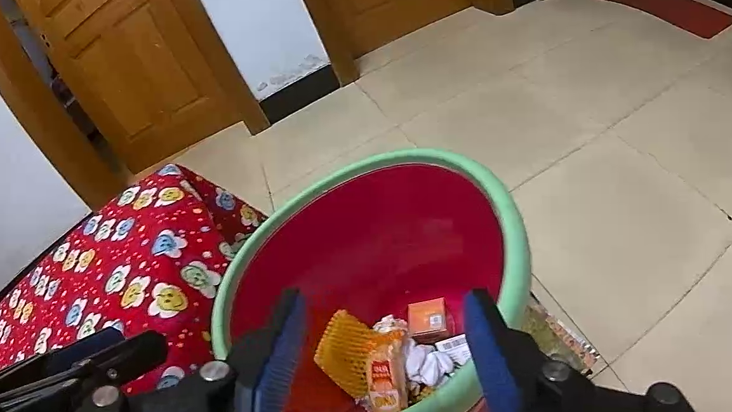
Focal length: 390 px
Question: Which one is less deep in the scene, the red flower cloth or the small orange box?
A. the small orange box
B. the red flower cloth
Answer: B. the red flower cloth

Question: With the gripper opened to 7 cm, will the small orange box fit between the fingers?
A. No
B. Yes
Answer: B. Yes

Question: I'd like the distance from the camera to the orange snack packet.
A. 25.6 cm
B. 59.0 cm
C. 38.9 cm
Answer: C. 38.9 cm

